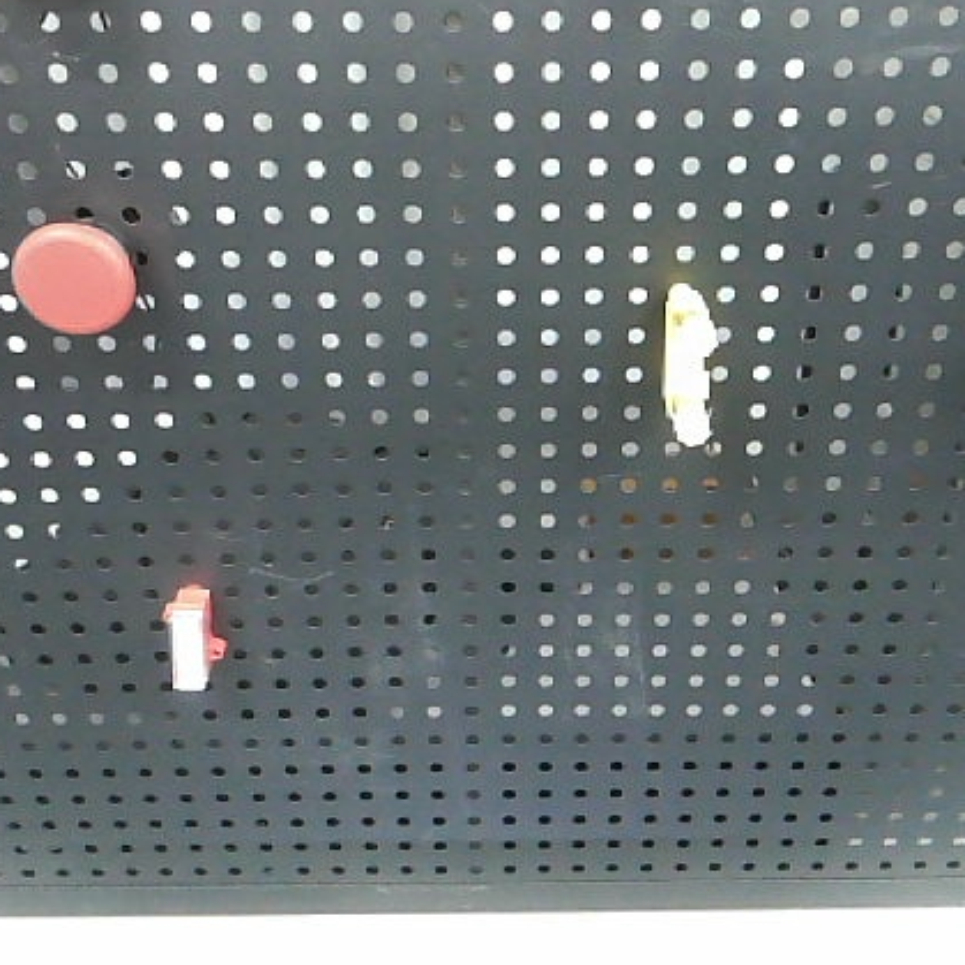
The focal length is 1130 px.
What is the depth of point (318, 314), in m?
0.404
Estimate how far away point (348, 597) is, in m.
0.460
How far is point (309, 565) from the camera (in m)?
0.452
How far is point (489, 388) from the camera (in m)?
0.420
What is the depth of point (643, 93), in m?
0.372
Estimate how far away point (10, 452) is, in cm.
42.8
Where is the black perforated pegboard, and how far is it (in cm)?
(314, 385), 41.6 cm
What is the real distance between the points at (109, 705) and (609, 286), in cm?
27.9
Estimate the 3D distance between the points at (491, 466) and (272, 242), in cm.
11.8
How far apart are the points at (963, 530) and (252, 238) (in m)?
0.296
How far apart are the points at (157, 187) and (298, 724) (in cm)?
23.6
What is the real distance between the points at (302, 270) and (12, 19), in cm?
11.9
